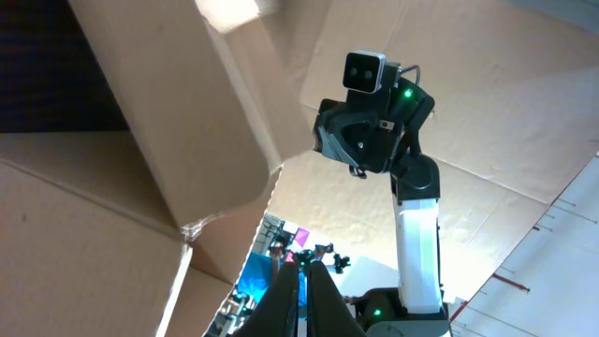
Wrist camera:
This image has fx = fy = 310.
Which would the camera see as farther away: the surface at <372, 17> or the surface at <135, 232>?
surface at <372, 17>

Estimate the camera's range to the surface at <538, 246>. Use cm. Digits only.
299.5

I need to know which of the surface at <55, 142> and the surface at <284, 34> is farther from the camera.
surface at <284, 34>

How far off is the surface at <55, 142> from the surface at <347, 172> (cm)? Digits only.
82.7

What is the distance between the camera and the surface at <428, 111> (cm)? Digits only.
41.3

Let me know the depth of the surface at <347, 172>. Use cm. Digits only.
92.9

